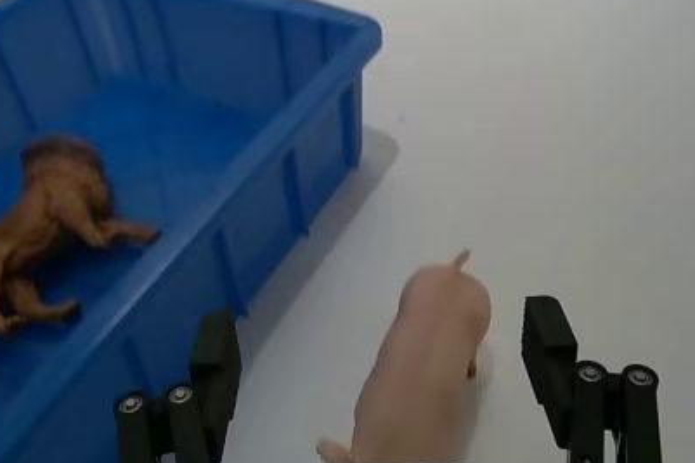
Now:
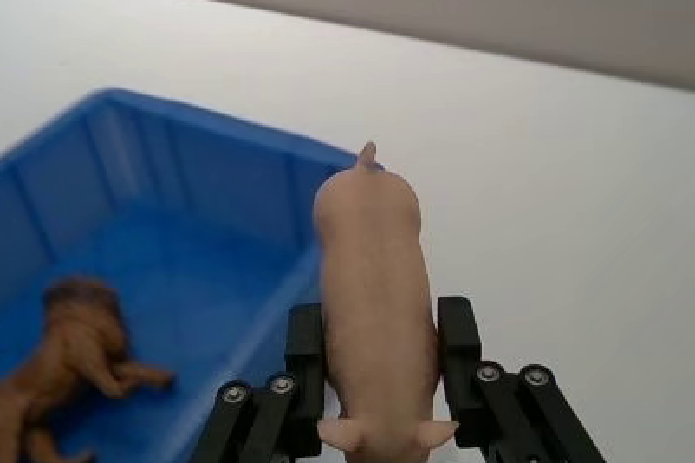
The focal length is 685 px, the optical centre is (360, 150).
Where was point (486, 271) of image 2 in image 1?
[480, 141]
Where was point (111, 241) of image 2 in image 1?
[94, 114]
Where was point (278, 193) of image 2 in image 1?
[266, 57]
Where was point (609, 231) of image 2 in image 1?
[606, 105]
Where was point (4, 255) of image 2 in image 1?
out of view
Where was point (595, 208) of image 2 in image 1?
[592, 85]
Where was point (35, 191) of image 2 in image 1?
[13, 53]
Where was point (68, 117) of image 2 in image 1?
out of view
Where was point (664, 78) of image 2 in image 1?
out of view
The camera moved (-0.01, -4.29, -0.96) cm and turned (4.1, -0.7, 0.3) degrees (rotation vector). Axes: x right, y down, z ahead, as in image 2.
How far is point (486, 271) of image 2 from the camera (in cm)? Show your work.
In image 1: (480, 141)
Lens distortion: small
With the camera's turn undone = (480, 141) rotated by (-4.1, 0.7, -0.3) degrees = (489, 189)
Shift in y = 189 − 271 = -82 px
Pixels from centre = 189 − 150 = 39 px
Depth = (focal length × move down − pixels from centre × move ahead) ÷ shift = (685 × (-4.29) − 39 × (-0.96)) ÷ (-82) = (-2938.65 − (-37.44)) ÷ (-82) = -2901.21 ÷ (-82) = 35.4 cm
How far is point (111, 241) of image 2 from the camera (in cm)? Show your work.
In image 1: (94, 114)
Lens distortion: small
With the camera's turn undone = (94, 114) rotated by (-4.1, 0.7, -0.3) degrees = (104, 164)
Shift in y = 164 − 241 = -77 px
Pixels from centre = 164 − 150 = 14 px
Depth = (focal length × move down − pixels from centre × move ahead) ÷ shift = (685 × (-4.29) − 14 × (-0.96)) ÷ (-77) = (-2938.65 − (-13.44)) ÷ (-77) = -2925.21 ÷ (-77) = 38.0 cm
